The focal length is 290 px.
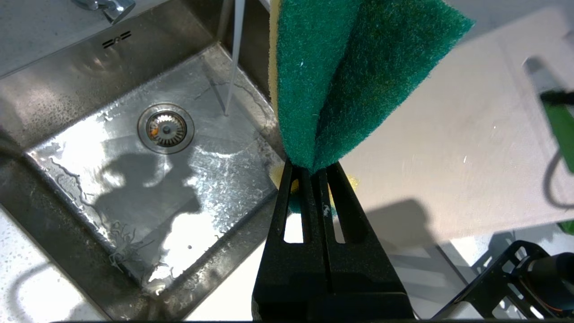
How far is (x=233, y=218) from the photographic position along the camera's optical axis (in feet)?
2.080

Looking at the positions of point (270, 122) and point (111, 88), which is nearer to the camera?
point (111, 88)

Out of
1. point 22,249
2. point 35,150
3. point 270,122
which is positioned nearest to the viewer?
point 22,249

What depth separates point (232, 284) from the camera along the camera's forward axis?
391mm

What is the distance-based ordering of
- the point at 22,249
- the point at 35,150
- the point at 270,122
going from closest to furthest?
the point at 22,249 < the point at 35,150 < the point at 270,122

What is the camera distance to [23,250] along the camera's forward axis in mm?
342

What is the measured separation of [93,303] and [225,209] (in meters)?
0.310

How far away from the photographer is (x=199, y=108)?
2.177 ft

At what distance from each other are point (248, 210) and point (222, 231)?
72 mm

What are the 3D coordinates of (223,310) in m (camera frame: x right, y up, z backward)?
(-0.083, -0.189, -0.379)

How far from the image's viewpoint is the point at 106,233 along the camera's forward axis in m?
0.549

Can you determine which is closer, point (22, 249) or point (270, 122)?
point (22, 249)

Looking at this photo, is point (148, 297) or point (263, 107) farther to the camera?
point (263, 107)

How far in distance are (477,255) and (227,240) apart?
513 millimetres

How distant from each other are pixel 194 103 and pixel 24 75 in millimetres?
307

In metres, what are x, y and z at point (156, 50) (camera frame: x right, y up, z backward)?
(-0.254, 0.224, -0.564)

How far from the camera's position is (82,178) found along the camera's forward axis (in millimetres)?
557

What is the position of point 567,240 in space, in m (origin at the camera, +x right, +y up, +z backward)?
(0.644, -0.172, -0.662)

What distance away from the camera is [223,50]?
70.5cm

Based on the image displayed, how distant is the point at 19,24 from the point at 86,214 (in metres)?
0.323

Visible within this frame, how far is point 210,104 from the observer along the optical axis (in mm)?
675

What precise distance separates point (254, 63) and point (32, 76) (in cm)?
39.5

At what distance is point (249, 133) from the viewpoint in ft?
2.261
